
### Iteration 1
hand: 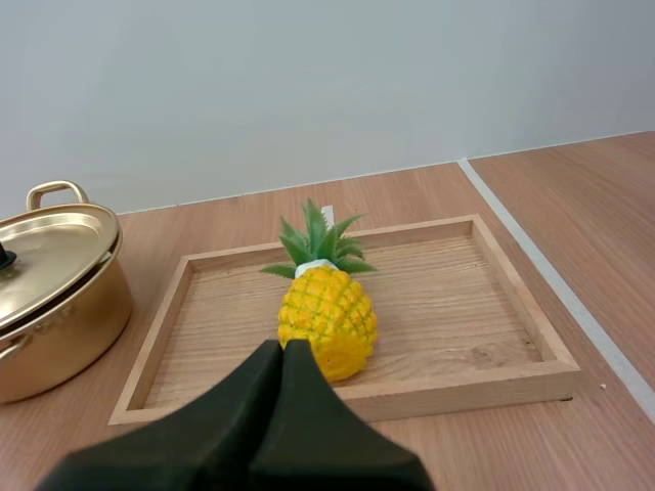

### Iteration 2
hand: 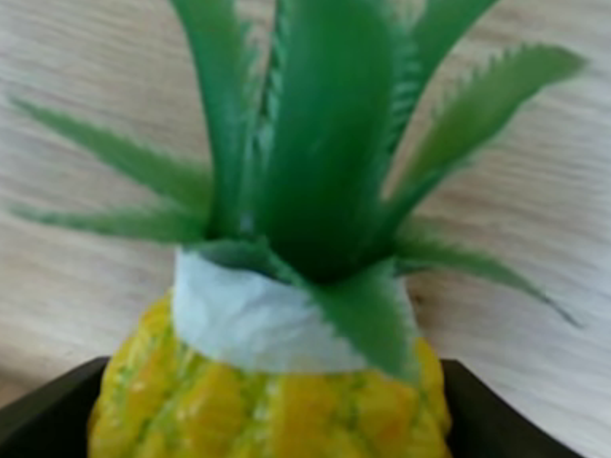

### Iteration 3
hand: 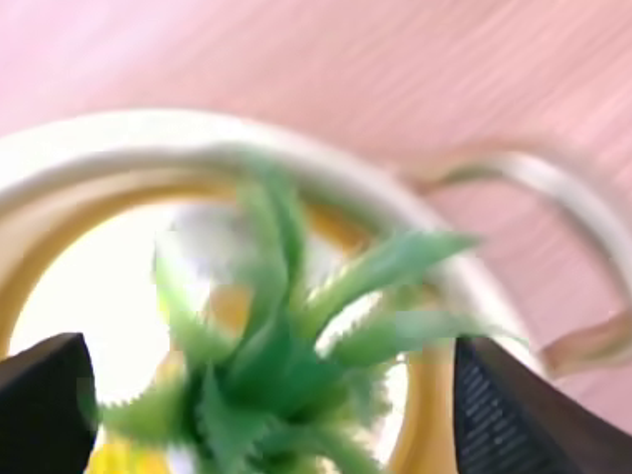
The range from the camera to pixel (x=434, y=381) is 0.179m.
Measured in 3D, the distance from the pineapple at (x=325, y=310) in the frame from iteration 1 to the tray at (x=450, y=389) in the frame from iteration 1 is 0.080m.
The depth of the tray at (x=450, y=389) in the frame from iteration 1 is 0.213m.
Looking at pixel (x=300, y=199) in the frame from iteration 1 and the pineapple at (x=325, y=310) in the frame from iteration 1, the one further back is pixel (x=300, y=199) in the frame from iteration 1.
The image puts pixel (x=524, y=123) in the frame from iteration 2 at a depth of 0.115m.
